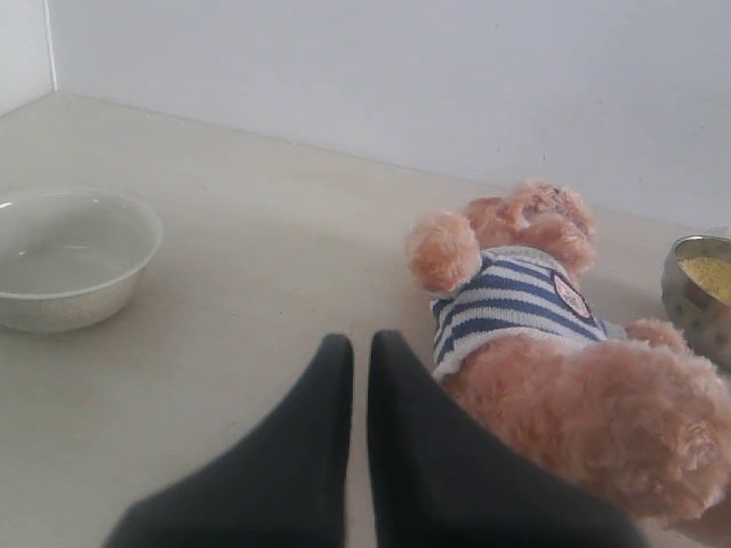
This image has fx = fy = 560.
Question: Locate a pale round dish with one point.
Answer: <81, 301>

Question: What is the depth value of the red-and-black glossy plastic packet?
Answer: I can't find the red-and-black glossy plastic packet in this picture.

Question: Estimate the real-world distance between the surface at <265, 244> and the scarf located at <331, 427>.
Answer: I can't find the scarf in this picture.

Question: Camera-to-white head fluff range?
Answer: I can't tell, because I don't see any white head fluff.

